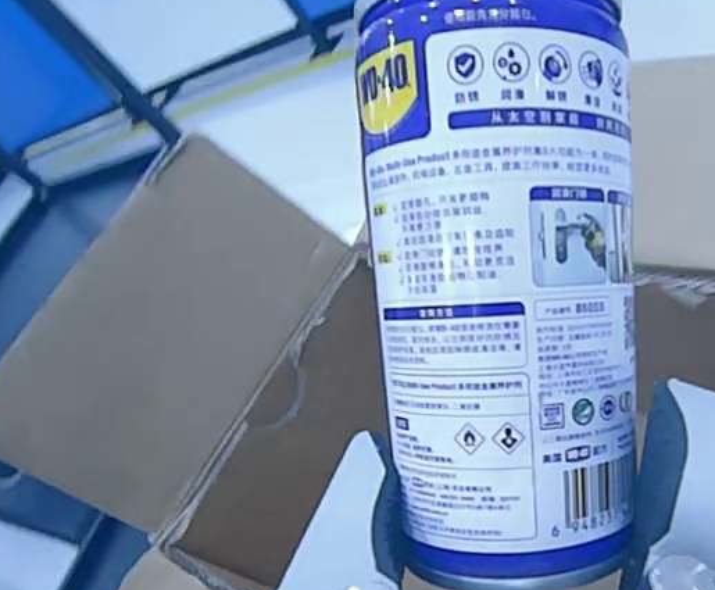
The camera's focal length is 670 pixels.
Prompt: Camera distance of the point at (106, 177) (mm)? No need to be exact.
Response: roughly 991mm

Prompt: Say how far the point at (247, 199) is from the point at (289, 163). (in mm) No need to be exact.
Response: roughly 2194mm

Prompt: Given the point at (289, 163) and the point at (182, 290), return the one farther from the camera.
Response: the point at (289, 163)

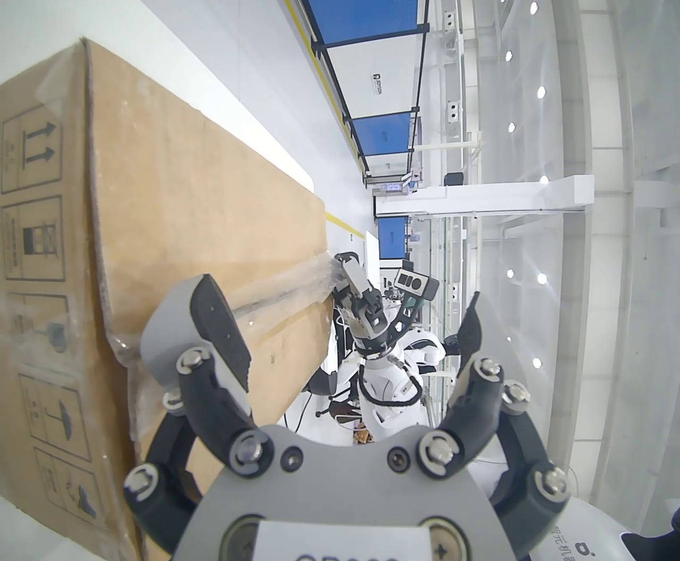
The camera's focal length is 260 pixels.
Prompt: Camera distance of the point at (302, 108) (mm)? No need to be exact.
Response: roughly 2293mm

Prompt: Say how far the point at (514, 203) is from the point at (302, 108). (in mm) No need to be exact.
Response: roughly 6275mm

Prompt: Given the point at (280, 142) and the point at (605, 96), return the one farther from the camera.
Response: the point at (605, 96)

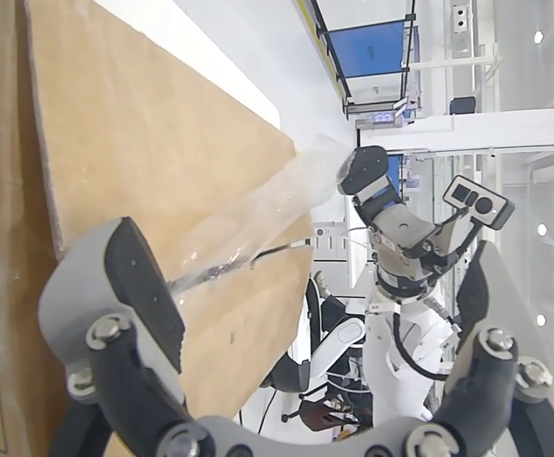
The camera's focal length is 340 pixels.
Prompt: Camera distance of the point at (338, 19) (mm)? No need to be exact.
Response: roughly 3640mm

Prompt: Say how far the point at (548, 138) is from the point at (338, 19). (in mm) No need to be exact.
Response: roughly 5157mm

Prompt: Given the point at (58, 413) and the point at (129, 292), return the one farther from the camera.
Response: the point at (58, 413)

